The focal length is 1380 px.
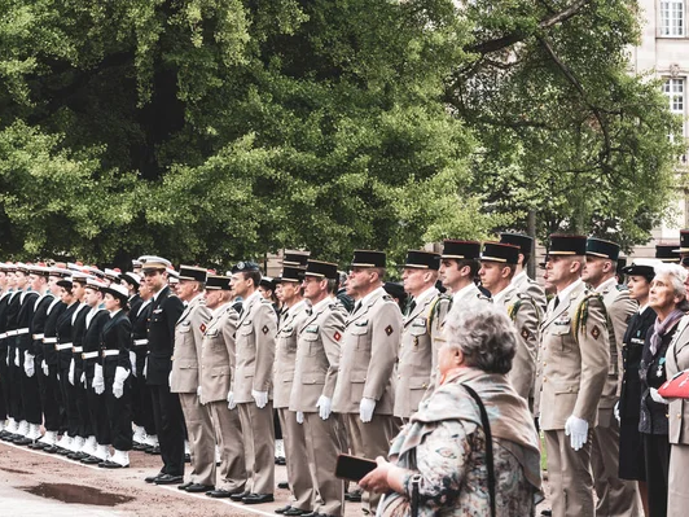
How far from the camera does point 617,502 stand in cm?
1045

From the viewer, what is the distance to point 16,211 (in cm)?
2282

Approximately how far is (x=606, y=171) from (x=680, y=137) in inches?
75.4

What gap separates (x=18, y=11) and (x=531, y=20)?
437 inches

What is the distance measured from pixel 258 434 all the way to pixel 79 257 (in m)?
11.6

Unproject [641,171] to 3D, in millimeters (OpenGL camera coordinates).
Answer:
(6870, 2006, -31894)

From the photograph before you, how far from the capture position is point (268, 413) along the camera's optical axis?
13.0 meters

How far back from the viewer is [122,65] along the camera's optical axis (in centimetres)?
2612

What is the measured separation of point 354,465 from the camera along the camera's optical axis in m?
5.20

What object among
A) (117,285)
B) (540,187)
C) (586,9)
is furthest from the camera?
(540,187)

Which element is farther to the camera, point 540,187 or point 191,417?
point 540,187

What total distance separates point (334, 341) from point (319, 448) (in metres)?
0.93

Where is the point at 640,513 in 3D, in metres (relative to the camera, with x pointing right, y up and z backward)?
(2.59, -2.23, -12.07)

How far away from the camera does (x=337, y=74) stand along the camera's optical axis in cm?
2705

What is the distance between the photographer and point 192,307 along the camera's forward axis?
14095 mm

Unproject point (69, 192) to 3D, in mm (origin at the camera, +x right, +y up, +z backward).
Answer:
(-4641, 1114, -23176)

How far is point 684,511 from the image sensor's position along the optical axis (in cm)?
785

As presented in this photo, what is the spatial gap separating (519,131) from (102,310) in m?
18.0

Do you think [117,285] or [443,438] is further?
[117,285]

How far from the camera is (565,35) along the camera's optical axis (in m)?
31.6

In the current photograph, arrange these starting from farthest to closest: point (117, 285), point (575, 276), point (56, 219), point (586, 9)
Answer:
point (586, 9) > point (56, 219) > point (117, 285) > point (575, 276)

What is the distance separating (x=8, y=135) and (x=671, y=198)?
18102mm

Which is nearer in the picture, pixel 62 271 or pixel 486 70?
pixel 62 271
